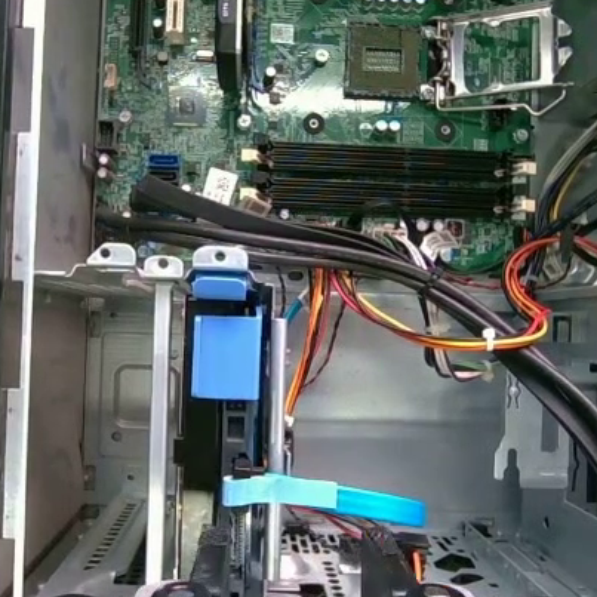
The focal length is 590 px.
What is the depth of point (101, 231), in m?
0.311
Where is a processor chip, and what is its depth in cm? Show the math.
Pixel: (382, 68)
Opposite edges: (347, 61), (420, 63)
Size in pixels = sqrt((420 - 347)**2 + (63 - 61)**2) = 73 px
Physical size ~ 4.1 cm
Depth = focal length * physical size / size in pixels = 590 * 4.1 / 73 = 33.1 cm
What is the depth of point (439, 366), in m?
0.291
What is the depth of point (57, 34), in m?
0.262
